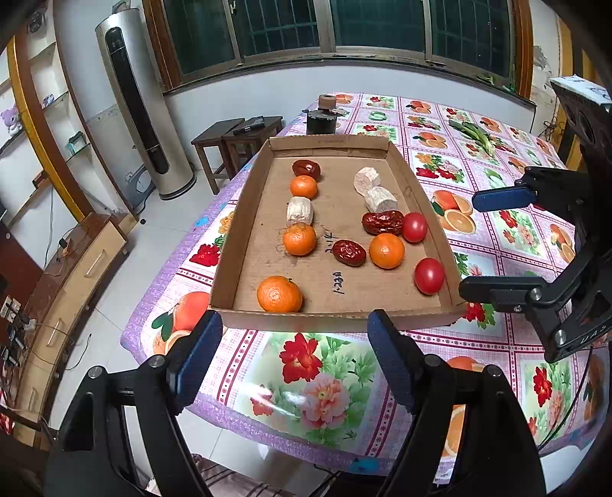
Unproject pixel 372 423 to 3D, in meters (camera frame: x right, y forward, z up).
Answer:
(0.056, 0.128, -0.123)

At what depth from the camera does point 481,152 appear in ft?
1.202

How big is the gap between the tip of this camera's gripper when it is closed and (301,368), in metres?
0.066

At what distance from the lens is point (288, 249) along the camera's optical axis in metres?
0.227

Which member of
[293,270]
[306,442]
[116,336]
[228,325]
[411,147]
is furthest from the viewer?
[116,336]

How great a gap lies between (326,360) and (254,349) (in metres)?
0.059

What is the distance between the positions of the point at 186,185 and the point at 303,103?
3.950 ft

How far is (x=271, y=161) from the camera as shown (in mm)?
370

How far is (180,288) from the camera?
0.749ft

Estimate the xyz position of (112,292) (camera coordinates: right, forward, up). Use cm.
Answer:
(-121.4, 121.7, -27.9)

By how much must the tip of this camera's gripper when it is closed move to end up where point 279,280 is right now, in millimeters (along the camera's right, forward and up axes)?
(-11, 50, 11)

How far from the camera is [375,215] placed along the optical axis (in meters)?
0.232

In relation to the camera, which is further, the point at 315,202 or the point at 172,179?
the point at 172,179

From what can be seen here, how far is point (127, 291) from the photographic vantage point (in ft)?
3.978

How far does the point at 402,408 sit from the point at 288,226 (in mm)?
192

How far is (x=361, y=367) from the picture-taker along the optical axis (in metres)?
0.159

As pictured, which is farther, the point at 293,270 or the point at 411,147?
the point at 411,147

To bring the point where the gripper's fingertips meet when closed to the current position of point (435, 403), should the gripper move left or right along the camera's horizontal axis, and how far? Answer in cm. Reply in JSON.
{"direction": "right", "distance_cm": 4.2}

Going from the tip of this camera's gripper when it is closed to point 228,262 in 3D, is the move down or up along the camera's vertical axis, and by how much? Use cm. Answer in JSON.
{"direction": "up", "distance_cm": 2.4}

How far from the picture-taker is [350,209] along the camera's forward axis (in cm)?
27.5

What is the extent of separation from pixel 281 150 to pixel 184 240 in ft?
0.708

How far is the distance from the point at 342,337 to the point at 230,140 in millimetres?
1426

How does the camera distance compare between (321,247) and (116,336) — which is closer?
(321,247)

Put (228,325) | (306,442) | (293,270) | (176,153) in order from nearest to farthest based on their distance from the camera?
(306,442) < (228,325) < (293,270) < (176,153)

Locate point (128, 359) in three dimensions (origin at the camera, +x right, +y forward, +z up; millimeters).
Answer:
(-865, 910, -570)

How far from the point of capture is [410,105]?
55.0 cm

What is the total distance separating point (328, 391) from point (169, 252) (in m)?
1.494
